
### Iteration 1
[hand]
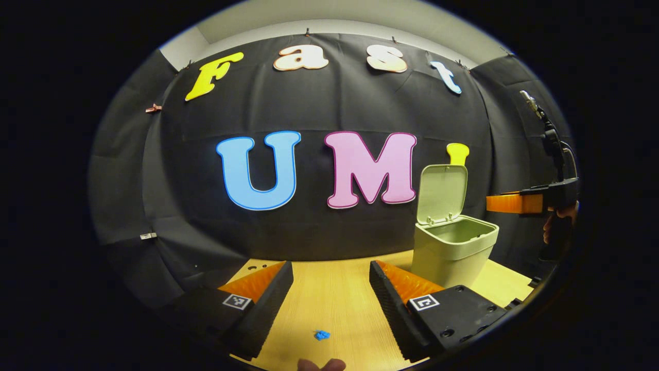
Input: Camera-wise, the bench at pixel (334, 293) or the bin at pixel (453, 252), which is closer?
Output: the bin
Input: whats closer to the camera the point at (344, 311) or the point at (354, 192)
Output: the point at (344, 311)

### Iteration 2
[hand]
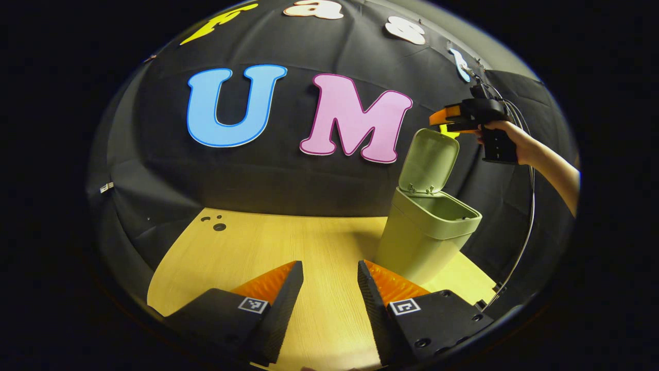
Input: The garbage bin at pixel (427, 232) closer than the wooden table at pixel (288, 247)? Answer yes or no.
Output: yes
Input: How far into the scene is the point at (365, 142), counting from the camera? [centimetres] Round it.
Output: 52 cm
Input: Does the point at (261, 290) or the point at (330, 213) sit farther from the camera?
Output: the point at (330, 213)
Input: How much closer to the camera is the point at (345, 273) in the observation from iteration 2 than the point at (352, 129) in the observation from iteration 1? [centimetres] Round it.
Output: 13 cm
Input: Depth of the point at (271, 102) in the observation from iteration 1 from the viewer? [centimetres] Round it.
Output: 52 cm
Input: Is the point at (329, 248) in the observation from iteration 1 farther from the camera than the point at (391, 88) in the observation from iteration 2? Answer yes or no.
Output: yes
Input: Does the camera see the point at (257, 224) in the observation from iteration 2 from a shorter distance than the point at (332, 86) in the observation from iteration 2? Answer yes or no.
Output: no
